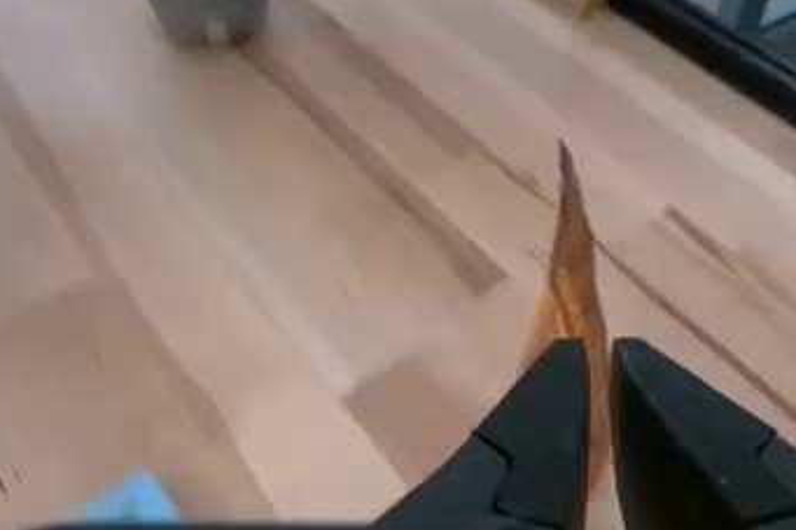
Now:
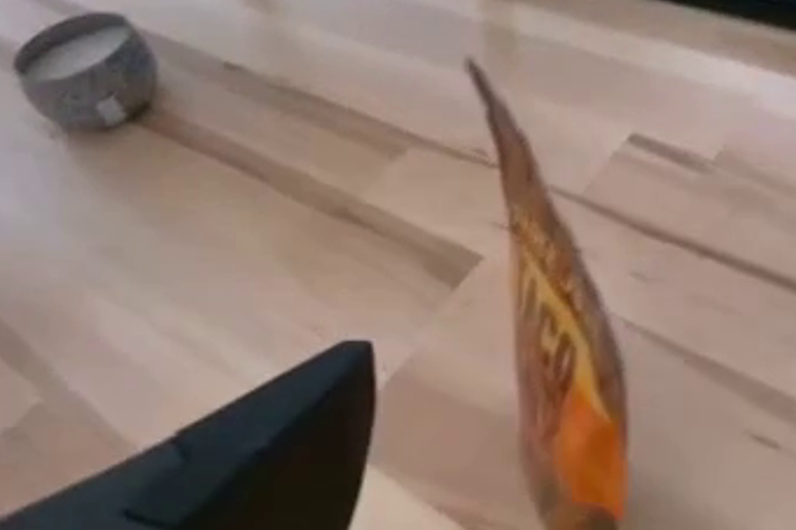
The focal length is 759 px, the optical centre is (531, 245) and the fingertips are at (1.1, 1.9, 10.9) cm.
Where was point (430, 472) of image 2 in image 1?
[401, 443]
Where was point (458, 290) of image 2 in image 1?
[480, 300]
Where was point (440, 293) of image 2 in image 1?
[462, 296]
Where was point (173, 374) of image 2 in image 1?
[215, 293]
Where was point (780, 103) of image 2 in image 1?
out of view
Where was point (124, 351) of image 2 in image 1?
[177, 257]
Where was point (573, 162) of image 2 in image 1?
[610, 215]
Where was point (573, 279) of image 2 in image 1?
[587, 325]
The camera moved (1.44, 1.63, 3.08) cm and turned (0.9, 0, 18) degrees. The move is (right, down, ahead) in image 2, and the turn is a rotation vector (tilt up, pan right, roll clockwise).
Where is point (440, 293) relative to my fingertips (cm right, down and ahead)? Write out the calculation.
In image 1: (462, 296)
Lens distortion: small
Without the rotation = (462, 296) rotated by (-0.9, 0, -18) degrees = (483, 327)
Parallax in x = 483 - 440 = 43 px
Pixels from centre = 483 - 531 = -48 px
Depth = (focal length * move right - pixels from centre * move ahead) / parallax = (759 * 1.44 - (-48) * 3.08) / 43 = (1092.96 - (-147.84)) / 43 = 1240.8 / 43 = 28.9 cm
Right of the camera = (x - centre x) * depth / focal length = (440 - 531) * 28.9 / 759 = -3.5 cm
Down from the camera = (y - centre y) * depth / focal length = (293 - 245) * 28.9 / 759 = 1.8 cm
From the fingertips = (right, down, depth) - fingertips = (-3.5, 1.8, 28.9) - (1.1, 1.9, 10.9) = (-4.6, -0.1, 18.0) cm
Would the fingertips close on that exact spot? no
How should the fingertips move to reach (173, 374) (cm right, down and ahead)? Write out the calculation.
In image 1: (215, 293)
Lens distortion: small
Without the rotation = (215, 293) rotated by (-0.9, 0, -18) degrees = (247, 400)
Parallax in x = 247 - 173 = 74 px
Pixels from centre = 247 - 531 = -284 px
Depth = (focal length * move right - pixels from centre * move ahead) / parallax = (759 * 1.44 - (-284) * 3.08) / 74 = (1092.96 - (-874.72)) / 74 = 1967.68 / 74 = 26.6 cm
Right of the camera = (x - centre x) * depth / focal length = (173 - 531) * 26.6 / 759 = -12.5 cm
Down from the camera = (y - centre y) * depth / focal length = (374 - 245) * 26.6 / 759 = 4.5 cm
From the fingertips = (right, down, depth) - fingertips = (-12.5, 4.5, 26.6) - (1.1, 1.9, 10.9) = (-13.6, 2.6, 15.7) cm
Would the fingertips close on that exact spot? no
